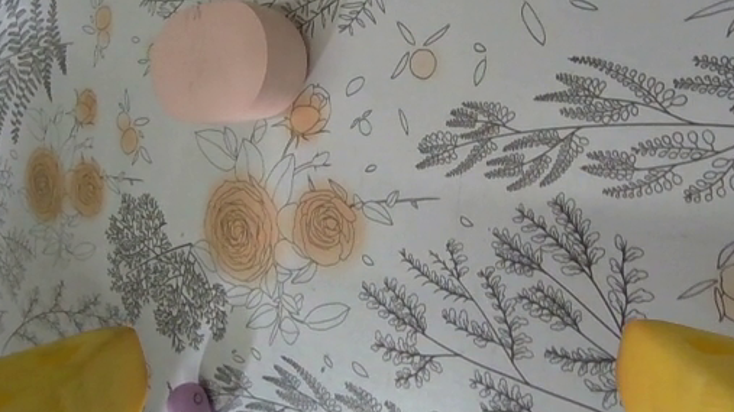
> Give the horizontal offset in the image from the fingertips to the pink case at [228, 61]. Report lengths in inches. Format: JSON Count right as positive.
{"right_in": -1.9}
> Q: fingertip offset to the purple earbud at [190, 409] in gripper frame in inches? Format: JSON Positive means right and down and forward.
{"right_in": -2.8, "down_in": 4.6, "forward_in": 3.3}
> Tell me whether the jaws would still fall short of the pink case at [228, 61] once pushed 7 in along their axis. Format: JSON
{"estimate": false}
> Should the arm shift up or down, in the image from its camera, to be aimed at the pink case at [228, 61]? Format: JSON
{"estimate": "up"}
